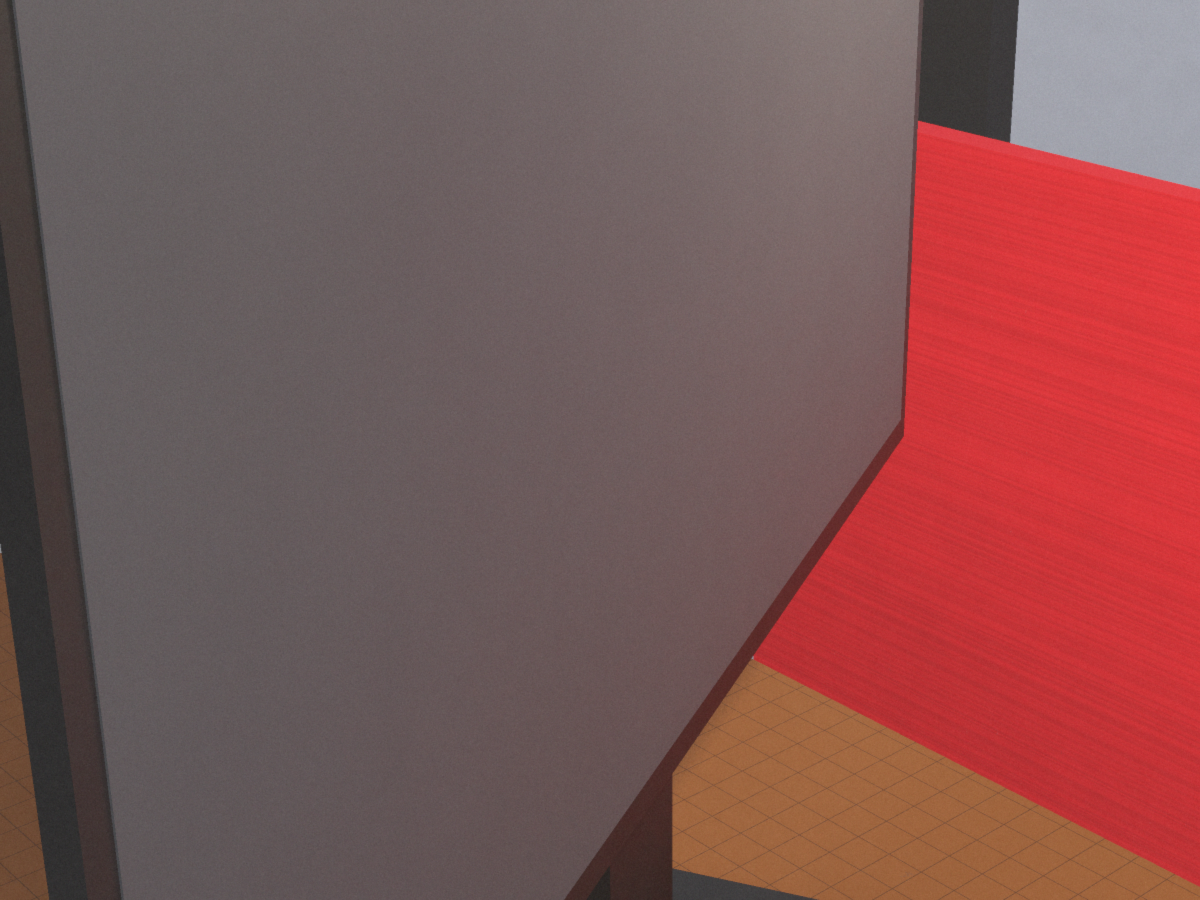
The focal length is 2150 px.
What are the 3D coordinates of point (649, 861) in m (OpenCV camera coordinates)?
(0.016, 0.131, 0.682)

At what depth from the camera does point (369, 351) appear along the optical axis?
430mm

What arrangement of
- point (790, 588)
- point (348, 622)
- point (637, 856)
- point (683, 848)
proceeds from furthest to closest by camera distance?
1. point (683, 848)
2. point (790, 588)
3. point (637, 856)
4. point (348, 622)

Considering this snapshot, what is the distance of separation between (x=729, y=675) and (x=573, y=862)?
0.135 m

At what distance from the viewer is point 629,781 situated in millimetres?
621

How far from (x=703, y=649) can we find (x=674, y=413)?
9.4cm

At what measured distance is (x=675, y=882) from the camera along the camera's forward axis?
0.800 meters

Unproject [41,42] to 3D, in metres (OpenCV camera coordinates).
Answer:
(-0.082, -0.060, 0.317)

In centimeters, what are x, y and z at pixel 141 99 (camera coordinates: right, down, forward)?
(-7.3, -5.6, 34.3)

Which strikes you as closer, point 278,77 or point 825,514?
point 278,77

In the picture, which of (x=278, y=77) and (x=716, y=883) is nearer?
(x=278, y=77)

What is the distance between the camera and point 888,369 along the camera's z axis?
0.856 metres

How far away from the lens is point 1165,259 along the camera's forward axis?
1169mm

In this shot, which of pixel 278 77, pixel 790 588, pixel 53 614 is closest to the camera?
pixel 53 614

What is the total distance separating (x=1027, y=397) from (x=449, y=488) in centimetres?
84.7

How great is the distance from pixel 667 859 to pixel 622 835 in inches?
3.22

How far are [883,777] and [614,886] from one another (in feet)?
0.842

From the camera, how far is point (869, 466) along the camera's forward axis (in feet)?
2.791

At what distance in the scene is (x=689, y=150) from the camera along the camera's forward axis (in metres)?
0.595

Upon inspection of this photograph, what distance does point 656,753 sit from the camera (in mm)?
641

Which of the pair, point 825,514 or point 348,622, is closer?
point 348,622

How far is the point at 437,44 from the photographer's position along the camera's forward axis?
0.440 m

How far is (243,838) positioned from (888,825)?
48.5 centimetres
